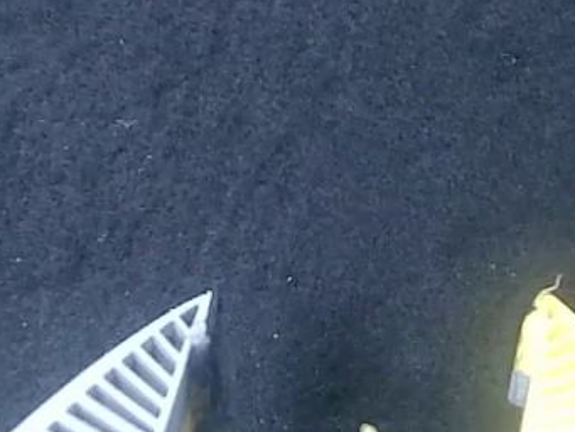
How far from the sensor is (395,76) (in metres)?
0.208

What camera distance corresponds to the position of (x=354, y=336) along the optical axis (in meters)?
0.179

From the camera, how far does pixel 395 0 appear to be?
0.720 ft

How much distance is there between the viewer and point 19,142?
0.201 metres

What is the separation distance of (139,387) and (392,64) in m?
0.131

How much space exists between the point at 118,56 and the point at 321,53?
56 millimetres

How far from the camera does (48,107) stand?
0.674 ft

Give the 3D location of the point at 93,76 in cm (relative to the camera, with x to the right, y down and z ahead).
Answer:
(-5.3, -3.8, 21.0)

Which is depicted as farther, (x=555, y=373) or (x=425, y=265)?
(x=425, y=265)

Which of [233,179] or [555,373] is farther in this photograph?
[233,179]

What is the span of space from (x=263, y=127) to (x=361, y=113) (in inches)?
1.04

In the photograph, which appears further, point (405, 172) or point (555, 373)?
point (405, 172)

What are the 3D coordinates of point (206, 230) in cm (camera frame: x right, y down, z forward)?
(-2.0, 0.4, 19.0)

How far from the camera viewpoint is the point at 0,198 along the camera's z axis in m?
0.194

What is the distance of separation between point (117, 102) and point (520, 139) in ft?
0.352

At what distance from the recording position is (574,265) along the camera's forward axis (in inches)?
7.30

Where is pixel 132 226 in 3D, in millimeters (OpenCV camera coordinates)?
(-38, 3, 191)

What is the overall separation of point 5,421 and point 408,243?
10.1cm

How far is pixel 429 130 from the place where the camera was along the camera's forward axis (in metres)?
0.201

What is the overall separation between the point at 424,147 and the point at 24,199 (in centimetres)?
10.3

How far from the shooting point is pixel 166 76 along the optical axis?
0.209 meters
